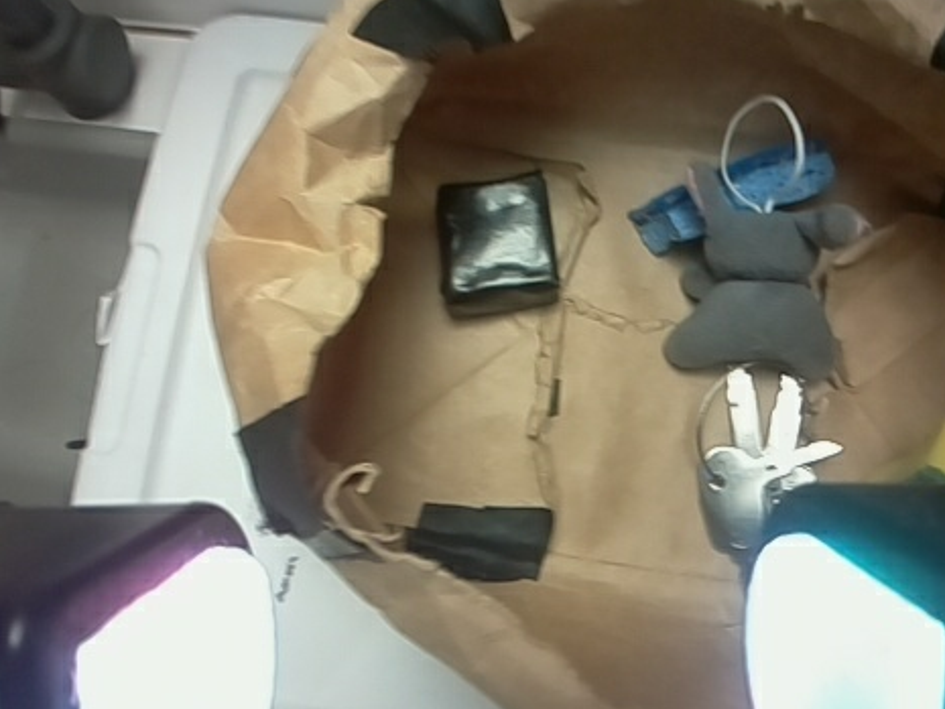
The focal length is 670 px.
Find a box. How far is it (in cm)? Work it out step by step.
Pixel: (494, 240)
Opposite edges: (485, 182), (505, 313)
Span in the image = sqrt((505 - 485)^2 + (313 - 182)^2) = 133 px
Real span: about 4.8 cm
Depth = focal length * real span / span in the image = 670 * 4.8 / 133 = 24.2 cm
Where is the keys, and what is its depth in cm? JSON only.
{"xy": [757, 462], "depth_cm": 24.5}
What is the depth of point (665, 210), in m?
0.24
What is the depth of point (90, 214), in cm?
32.4
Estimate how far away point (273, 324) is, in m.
0.14
